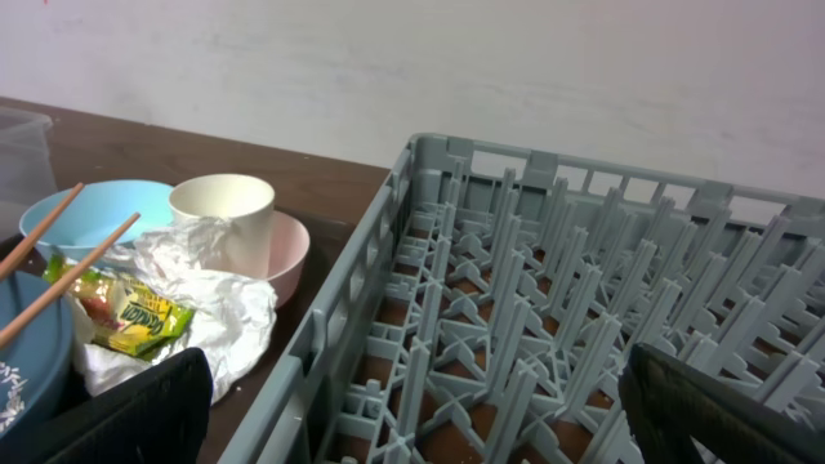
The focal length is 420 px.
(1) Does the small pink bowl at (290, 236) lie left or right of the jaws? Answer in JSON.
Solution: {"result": "left"}
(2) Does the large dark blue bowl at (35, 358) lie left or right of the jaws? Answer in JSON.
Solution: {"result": "left"}
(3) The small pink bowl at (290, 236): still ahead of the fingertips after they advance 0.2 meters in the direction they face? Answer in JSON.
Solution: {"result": true}
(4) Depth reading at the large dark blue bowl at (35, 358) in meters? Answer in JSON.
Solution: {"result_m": 0.236}
